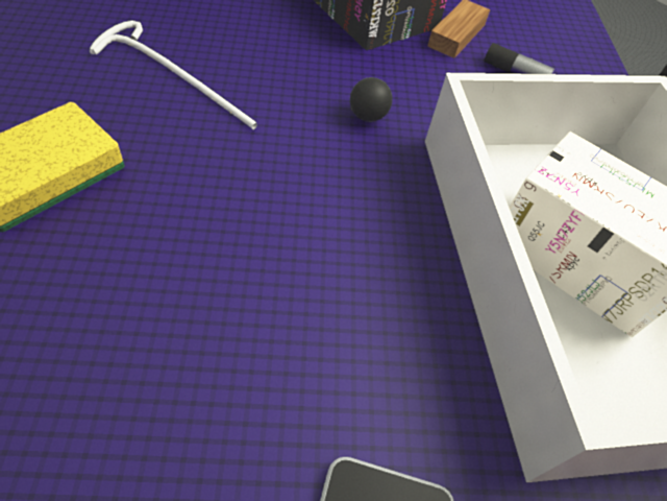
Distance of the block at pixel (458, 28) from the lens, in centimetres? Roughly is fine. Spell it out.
Fifty-seven centimetres
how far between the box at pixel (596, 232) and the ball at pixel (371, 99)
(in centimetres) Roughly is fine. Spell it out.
Twenty-two centimetres
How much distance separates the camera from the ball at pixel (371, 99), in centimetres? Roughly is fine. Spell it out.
Forty-seven centimetres
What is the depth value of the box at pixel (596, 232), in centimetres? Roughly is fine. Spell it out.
Thirty-five centimetres
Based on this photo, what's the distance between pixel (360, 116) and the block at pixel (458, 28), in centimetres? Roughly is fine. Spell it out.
Nineteen centimetres
